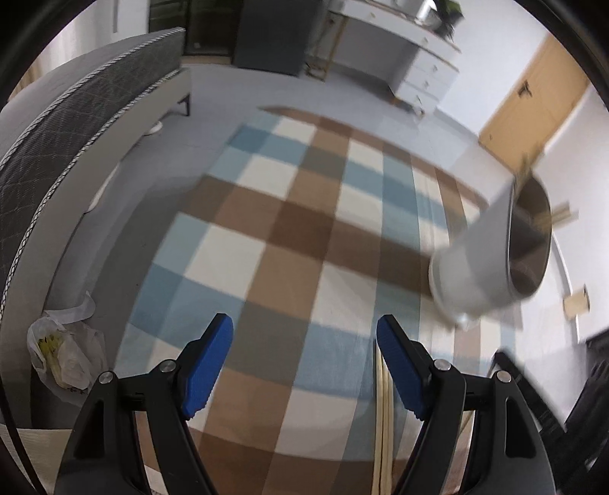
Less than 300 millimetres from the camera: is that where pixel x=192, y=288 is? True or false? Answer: True.
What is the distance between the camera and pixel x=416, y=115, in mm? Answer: 1480 millimetres.
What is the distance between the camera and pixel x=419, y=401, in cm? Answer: 6.3 centimetres.
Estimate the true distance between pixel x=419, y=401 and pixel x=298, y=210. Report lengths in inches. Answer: 9.2 inches.
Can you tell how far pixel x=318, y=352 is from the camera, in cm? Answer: 20.0 centimetres.
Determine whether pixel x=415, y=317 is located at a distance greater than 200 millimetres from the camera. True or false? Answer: True.
